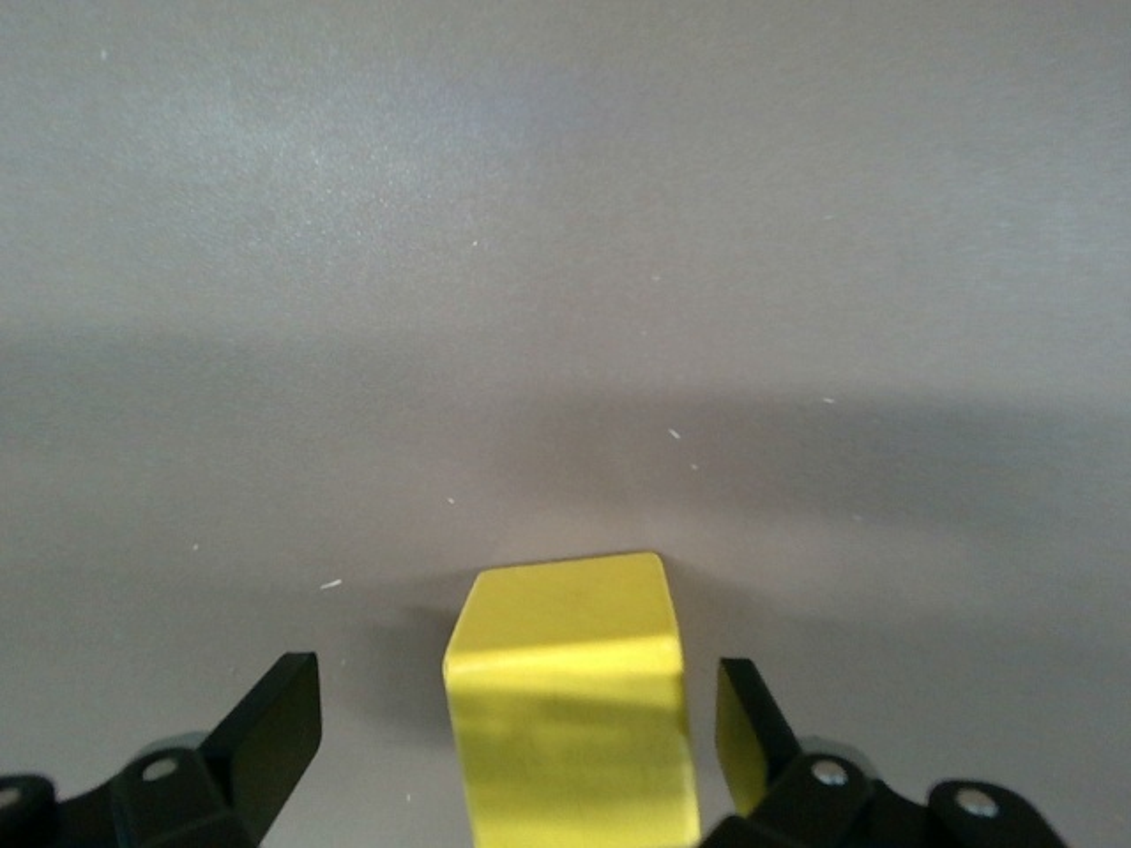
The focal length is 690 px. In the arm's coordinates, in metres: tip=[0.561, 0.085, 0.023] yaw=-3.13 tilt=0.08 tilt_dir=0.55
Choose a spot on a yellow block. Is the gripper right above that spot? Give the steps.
Yellow block: pixel (571, 691)
Spot straight below the gripper: (524, 675)
Error right in the picture ≈ 0.013 m
Error up in the picture ≈ 0.011 m (as if seen from straight overhead; perspective puts the point's pixel below the landing spot)
Picture right, in the arm's axes = (cos(yaw), sin(yaw)) = (cos(-3.13), sin(-3.13)) = (-1.000, -0.012)
Picture up, in the arm's axes = (-sin(yaw), cos(yaw)) = (0.012, -1.000)
Move = error right × picture right + error up × picture up = 0.013 × (-1.000, -0.012) + 0.011 × (0.012, -1.000) = (-0.013, -0.011) m
New position = tip + move = (0.561, 0.085) + (-0.013, -0.011) = (0.548, 0.074) m
Length of the move = √((-0.013)² + (-0.011)²) = 0.017 m
Lined up (within 0.02 m)? 0.017 < 0.02, so yes
